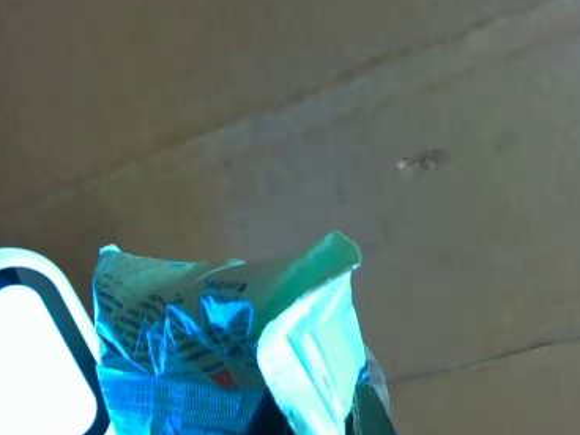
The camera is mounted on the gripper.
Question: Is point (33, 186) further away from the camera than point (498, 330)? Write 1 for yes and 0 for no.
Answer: 1

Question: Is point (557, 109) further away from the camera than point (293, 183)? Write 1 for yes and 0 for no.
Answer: 0

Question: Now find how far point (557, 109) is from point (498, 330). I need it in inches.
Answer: Best guess: 4.0 in.

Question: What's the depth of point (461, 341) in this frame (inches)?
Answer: 9.2 in, roughly.

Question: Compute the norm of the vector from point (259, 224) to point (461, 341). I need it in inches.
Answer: I'd say 4.3 in.

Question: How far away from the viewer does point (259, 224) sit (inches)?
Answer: Looks like 9.7 in.

